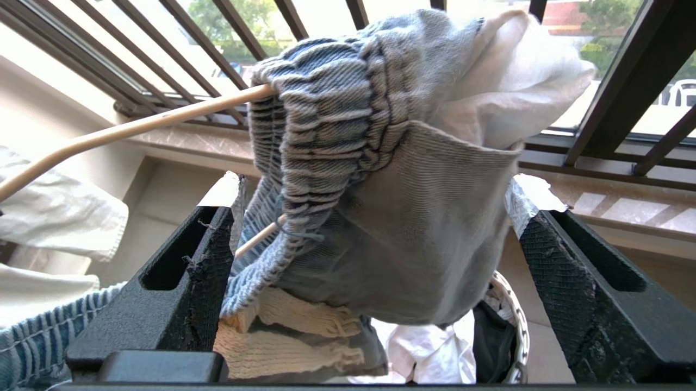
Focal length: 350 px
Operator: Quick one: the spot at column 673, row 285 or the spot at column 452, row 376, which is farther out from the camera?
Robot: the spot at column 673, row 285
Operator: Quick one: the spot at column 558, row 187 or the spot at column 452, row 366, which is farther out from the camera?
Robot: the spot at column 558, row 187
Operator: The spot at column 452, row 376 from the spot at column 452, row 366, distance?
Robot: 1.6 cm
